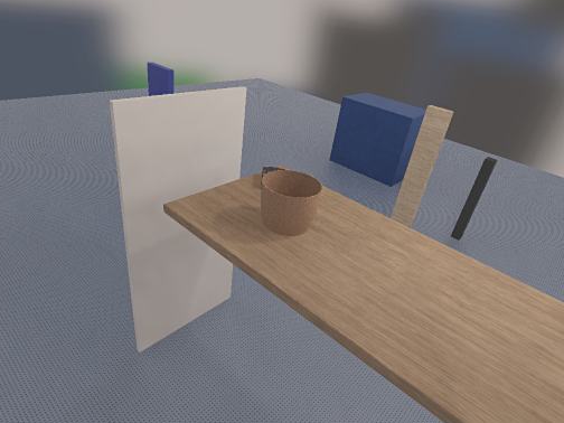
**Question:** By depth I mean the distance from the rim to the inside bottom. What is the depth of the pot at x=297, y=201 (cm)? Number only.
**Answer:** 12.2

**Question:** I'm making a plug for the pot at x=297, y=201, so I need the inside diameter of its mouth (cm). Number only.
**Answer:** 15.9

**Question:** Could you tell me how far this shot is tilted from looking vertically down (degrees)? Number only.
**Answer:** 60

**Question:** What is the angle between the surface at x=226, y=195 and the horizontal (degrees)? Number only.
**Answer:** 0

